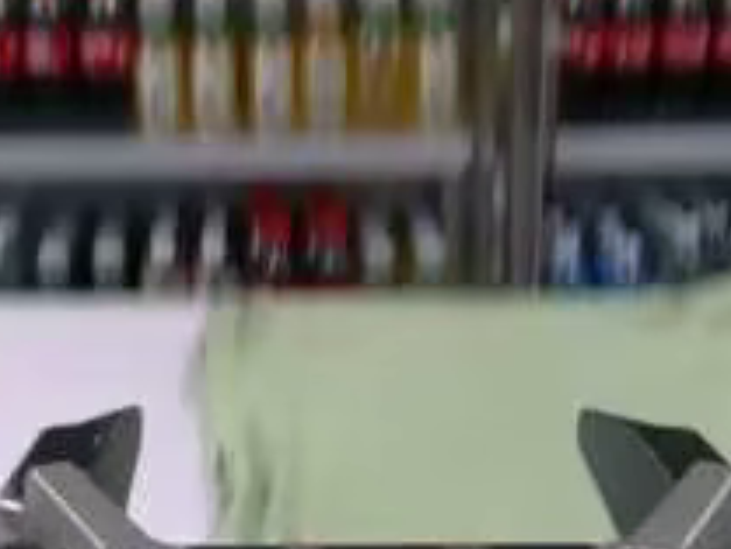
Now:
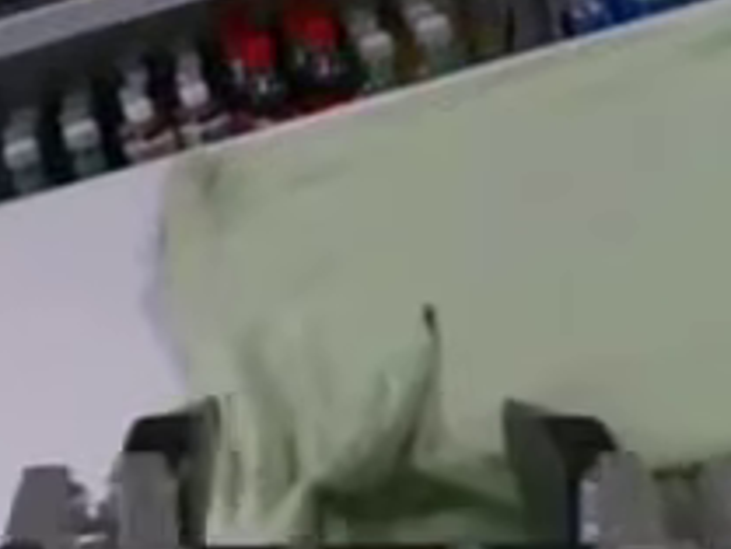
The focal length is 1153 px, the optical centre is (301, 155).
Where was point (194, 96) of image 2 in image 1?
[213, 250]
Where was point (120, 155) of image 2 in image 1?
[136, 282]
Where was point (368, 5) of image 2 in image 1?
[383, 213]
